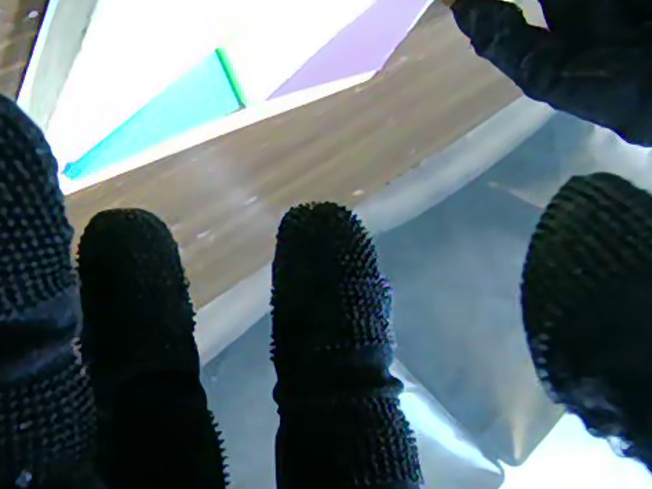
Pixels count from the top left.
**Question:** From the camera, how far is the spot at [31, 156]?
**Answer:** 2.7 inches.

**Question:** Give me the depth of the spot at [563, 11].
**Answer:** 12.8 inches.

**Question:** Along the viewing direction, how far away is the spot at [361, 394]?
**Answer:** 4.7 inches.

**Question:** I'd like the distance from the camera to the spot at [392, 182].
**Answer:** 24.0 inches.

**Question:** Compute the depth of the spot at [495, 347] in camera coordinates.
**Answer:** 24.1 inches.

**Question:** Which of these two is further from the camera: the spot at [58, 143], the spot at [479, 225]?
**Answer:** The spot at [479, 225].

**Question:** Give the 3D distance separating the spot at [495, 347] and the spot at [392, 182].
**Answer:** 5.7 inches.

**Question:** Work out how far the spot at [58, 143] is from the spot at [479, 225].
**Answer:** 20.7 inches.

